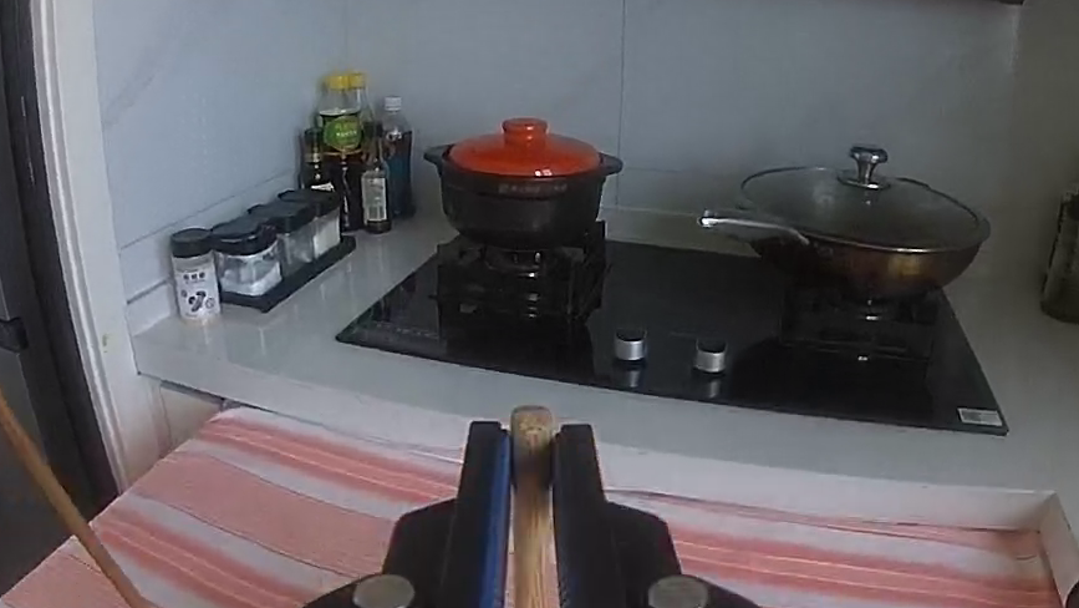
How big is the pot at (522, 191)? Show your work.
Actual span ≈ 22.7 cm
Edges: (435, 148), (597, 218)
Apparent span = √((597 - 435)² + (218 - 148)²) = 176 px
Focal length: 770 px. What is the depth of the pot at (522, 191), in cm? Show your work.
Distance = focal length · actual span / apparent span = 770 · 22.7 / 176 = 99.3 cm
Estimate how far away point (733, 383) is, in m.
0.783
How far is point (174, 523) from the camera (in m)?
0.618
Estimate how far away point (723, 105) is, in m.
1.134
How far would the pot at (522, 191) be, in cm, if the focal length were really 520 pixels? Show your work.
Distance = focal length · actual span / apparent span = 520 · 22.7 / 176 = 67.1 cm
